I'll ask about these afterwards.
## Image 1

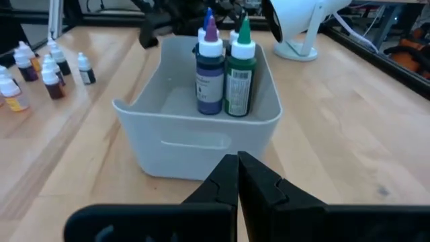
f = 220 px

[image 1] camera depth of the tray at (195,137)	6.6 in
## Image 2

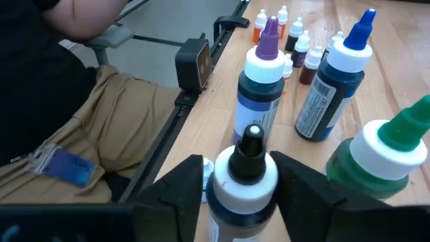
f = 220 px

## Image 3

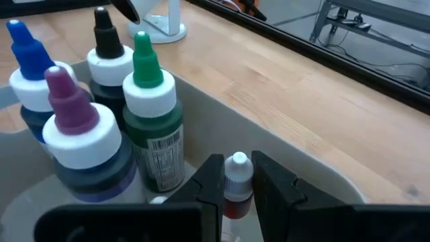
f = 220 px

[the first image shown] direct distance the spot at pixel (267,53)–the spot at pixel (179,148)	15.6 in
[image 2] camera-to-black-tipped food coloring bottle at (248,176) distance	3.4 in
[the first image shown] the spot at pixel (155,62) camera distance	17.0 in
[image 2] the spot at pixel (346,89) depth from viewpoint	6.7 in
